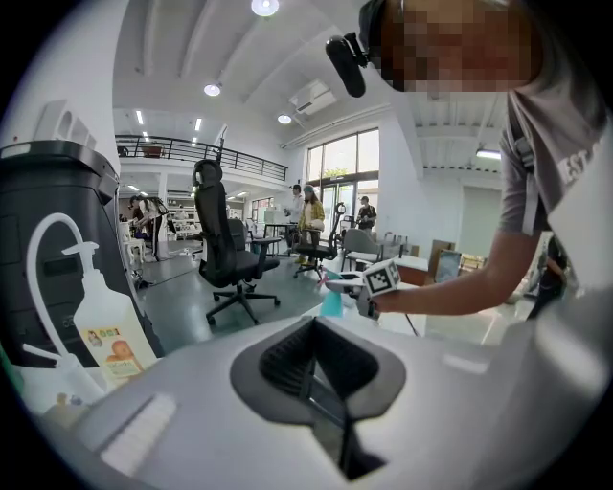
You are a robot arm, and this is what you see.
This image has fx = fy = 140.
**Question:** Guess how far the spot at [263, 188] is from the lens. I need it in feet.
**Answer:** The depth of the spot at [263, 188] is 20.4 ft.

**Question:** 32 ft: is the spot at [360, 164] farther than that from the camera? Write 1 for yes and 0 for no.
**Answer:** 0

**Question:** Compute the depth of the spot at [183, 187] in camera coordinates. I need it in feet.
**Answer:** The spot at [183, 187] lies at roughly 16.9 ft from the camera.

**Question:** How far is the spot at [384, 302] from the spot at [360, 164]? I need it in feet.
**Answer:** As the crow flies, the spot at [384, 302] to the spot at [360, 164] is 18.2 ft.

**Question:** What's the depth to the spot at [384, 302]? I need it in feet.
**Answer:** The z-distance from the camera to the spot at [384, 302] is 1.1 ft.

